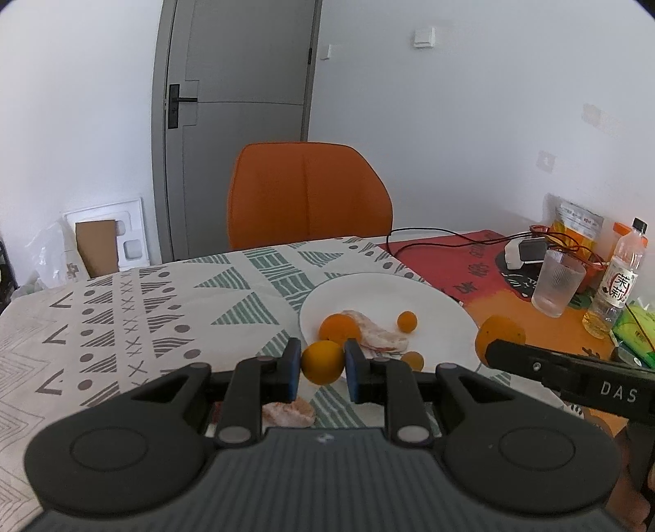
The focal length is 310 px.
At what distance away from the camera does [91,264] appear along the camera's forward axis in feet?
4.181

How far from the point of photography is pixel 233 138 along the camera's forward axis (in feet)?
4.826

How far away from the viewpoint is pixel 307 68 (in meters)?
1.467

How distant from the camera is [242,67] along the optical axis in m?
1.292

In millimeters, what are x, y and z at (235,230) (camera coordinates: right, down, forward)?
(-196, -94, 649)

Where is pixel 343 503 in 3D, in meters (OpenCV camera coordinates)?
(0.003, 0.039, 0.041)

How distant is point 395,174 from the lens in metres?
1.152

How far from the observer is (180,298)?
0.370 m

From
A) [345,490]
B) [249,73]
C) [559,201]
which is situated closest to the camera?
[345,490]

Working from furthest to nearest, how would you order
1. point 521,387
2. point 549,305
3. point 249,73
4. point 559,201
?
1. point 249,73
2. point 559,201
3. point 549,305
4. point 521,387

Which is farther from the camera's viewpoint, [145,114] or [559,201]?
[145,114]

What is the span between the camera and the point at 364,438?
0.058 m

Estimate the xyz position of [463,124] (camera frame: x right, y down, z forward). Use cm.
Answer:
(45.1, -48.3, 82.8)

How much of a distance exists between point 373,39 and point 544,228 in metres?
1.069

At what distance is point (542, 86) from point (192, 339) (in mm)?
977

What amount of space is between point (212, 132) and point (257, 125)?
25.7cm

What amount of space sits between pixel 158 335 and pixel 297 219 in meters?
0.548

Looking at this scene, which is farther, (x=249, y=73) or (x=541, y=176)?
(x=249, y=73)

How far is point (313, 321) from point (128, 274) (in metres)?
0.310

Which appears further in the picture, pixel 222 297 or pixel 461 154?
pixel 461 154

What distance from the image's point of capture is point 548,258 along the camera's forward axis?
419 millimetres

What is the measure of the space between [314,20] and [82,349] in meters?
1.888

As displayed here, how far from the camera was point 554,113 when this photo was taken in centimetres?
55.2
